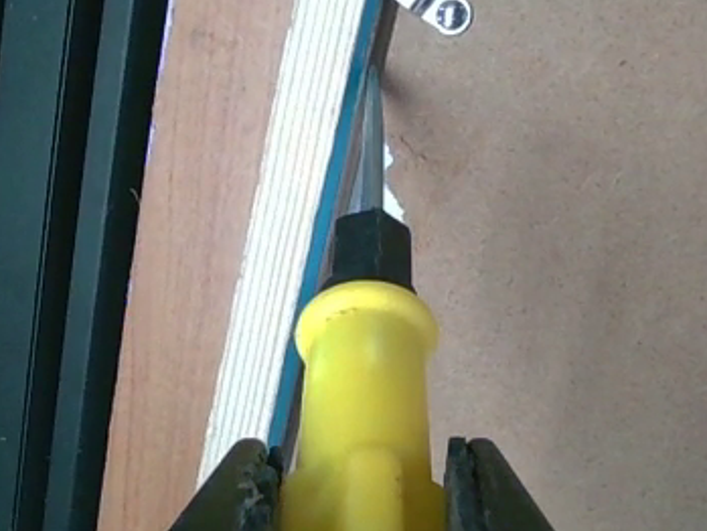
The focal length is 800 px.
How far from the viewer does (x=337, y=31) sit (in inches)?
6.53

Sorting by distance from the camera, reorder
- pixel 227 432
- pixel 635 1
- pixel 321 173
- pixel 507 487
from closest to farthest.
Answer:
pixel 507 487 < pixel 635 1 < pixel 321 173 < pixel 227 432

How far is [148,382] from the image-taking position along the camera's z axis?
20.5 centimetres

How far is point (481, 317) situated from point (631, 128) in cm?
5.0

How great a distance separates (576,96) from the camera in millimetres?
156

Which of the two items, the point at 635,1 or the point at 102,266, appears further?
the point at 102,266

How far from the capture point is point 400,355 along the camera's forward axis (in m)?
0.102

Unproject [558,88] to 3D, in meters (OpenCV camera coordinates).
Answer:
(0.041, -0.036, 0.157)

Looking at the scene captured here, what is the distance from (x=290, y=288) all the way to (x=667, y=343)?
82mm

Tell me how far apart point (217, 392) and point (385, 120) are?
0.261 feet

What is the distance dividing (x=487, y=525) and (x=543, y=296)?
0.099 meters

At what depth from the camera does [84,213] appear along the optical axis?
19.9 cm

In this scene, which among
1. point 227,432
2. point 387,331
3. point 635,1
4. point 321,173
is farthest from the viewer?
point 227,432

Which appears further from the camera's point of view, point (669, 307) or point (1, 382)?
point (1, 382)

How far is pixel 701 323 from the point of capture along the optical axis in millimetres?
158

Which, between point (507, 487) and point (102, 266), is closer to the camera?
point (507, 487)

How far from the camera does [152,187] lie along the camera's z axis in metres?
0.193

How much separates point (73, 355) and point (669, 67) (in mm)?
158

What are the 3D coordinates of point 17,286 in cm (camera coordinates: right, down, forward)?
(-8.9, 0.5, 20.9)

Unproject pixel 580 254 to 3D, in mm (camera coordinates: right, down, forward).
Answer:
(46, -2, 163)

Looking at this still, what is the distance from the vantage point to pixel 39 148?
0.651ft

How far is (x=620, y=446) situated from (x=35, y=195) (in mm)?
152

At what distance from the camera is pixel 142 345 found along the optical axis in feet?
0.666
